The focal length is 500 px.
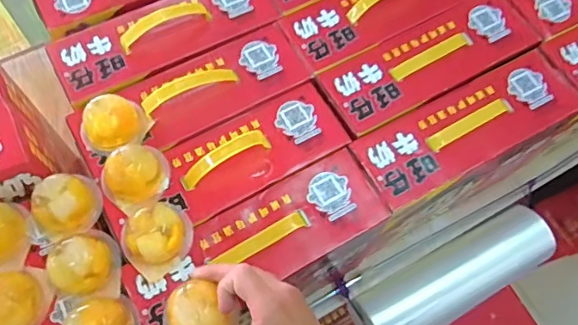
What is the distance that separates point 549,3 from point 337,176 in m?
0.377

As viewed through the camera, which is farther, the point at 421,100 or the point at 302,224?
the point at 421,100

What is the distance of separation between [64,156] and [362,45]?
405mm

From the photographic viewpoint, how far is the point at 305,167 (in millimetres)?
552

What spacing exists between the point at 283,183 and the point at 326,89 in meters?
0.129

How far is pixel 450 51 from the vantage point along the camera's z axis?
61.5 cm

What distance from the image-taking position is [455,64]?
24.12 inches

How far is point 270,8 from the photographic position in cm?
63.7

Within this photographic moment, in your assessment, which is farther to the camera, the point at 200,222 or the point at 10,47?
the point at 10,47

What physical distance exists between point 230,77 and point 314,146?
0.128 meters

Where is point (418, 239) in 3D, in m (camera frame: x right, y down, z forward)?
(0.188, 0.112, 0.732)

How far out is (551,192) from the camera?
1159mm

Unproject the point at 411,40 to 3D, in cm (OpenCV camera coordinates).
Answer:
(15.1, -15.0, 62.1)

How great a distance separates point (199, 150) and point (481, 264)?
52.6 cm

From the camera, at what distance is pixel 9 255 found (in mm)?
488

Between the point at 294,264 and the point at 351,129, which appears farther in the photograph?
the point at 351,129

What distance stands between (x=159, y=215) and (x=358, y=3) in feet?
1.197

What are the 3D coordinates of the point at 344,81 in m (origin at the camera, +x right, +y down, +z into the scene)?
(0.066, -0.096, 0.596)

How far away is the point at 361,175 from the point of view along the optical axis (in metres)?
0.547

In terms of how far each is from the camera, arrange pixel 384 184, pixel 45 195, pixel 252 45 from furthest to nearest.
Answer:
pixel 252 45 > pixel 384 184 > pixel 45 195

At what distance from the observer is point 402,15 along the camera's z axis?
637 mm

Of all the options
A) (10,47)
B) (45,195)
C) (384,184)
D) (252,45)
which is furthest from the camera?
(10,47)

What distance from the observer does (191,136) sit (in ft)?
1.839
